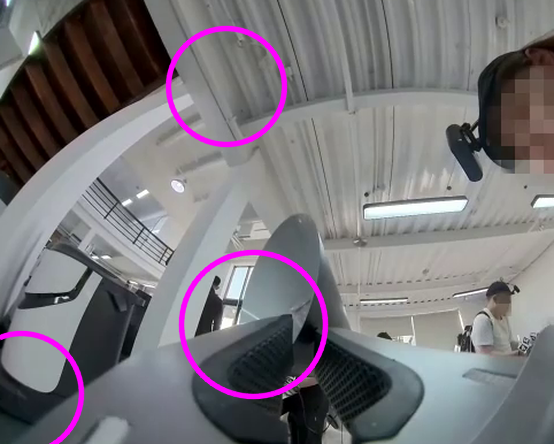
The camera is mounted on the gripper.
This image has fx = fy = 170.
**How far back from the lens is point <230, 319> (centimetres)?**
665

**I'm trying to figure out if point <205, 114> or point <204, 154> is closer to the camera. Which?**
point <205, 114>

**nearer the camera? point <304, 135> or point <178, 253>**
point <178, 253>

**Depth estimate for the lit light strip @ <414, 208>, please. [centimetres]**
145

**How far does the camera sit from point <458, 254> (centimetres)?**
216

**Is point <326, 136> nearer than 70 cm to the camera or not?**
no

